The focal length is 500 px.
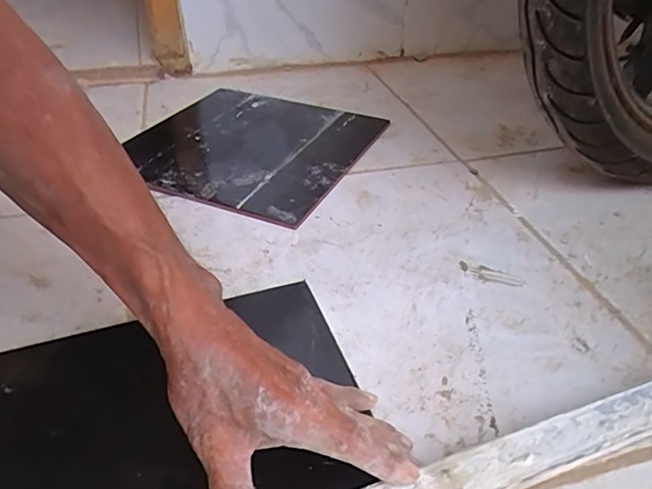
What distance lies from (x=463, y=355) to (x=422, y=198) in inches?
9.11

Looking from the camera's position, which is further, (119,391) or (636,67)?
(636,67)

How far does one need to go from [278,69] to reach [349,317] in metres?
0.614

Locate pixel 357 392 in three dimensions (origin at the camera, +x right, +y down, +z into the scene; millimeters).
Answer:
(22, 101, 342)

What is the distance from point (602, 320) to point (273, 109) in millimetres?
534

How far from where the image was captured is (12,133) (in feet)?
0.881

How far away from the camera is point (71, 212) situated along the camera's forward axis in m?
0.277

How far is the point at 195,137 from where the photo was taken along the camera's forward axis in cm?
68.1

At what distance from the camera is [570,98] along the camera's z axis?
0.498 meters

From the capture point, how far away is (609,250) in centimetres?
50.0

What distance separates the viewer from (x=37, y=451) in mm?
316

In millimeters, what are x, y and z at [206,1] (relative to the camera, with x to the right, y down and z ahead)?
(-197, -400, 823)

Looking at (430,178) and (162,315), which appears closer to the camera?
(162,315)

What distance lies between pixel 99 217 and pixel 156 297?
0.055 metres

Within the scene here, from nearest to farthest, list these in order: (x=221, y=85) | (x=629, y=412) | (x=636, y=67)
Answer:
(x=629, y=412), (x=636, y=67), (x=221, y=85)

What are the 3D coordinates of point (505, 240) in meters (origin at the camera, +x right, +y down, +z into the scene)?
(0.186, -0.004, 0.518)

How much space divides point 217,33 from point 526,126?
0.527m

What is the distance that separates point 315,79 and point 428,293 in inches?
22.09

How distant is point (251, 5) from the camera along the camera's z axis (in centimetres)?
83.8

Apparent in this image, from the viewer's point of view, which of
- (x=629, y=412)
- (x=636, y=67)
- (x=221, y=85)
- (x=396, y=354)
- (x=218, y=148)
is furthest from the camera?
(x=221, y=85)

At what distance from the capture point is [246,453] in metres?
0.271

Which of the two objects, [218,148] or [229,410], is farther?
[218,148]

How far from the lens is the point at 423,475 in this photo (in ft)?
0.956
